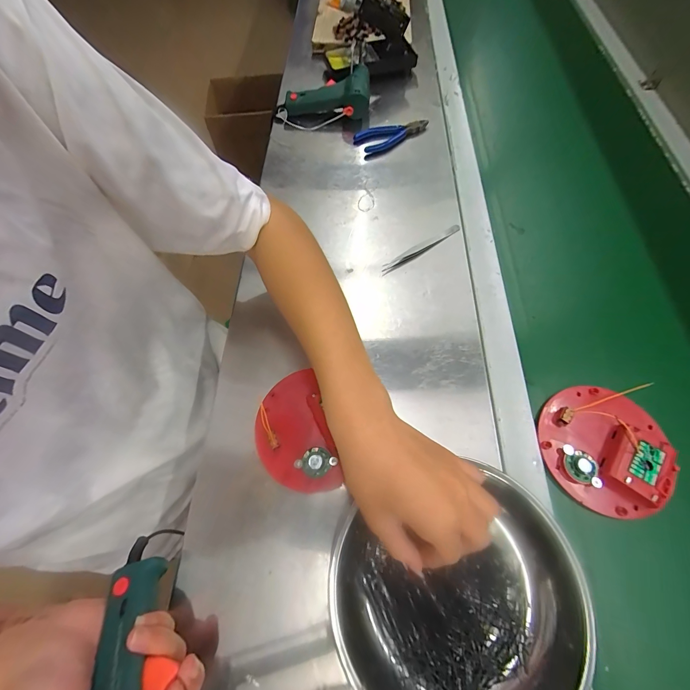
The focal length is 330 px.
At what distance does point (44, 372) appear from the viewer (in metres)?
0.24

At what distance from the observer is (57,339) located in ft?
0.79

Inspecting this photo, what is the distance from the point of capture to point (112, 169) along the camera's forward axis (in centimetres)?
21.8

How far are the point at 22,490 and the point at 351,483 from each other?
0.25 m

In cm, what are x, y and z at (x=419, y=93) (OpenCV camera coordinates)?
(13.9, -46.7, 60.4)

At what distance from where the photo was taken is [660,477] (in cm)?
29.1

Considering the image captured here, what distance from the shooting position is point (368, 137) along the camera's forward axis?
1.768 ft

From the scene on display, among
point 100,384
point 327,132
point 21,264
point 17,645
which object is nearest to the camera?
point 21,264

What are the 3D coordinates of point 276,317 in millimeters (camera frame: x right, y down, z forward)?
(-99, -40, 469)

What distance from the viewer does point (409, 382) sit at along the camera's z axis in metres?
0.36

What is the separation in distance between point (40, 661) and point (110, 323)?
0.25 meters

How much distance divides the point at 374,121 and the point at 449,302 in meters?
0.37

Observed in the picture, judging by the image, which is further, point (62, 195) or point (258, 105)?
point (258, 105)

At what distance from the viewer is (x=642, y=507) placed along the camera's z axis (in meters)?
0.30

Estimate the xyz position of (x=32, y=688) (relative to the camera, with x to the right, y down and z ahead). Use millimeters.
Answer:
(-191, 210, 199)

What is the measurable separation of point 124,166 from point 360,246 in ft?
0.93

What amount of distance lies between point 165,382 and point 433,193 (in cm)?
45.2

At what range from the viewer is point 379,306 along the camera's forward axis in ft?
1.31

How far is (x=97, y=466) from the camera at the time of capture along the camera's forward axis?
11.83 inches

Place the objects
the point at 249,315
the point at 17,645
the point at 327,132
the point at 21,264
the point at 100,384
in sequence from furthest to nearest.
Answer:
the point at 327,132 > the point at 249,315 > the point at 100,384 > the point at 17,645 > the point at 21,264

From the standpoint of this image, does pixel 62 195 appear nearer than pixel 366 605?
Yes

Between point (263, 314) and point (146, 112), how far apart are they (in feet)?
0.92

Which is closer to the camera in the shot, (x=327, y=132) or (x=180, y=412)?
(x=180, y=412)
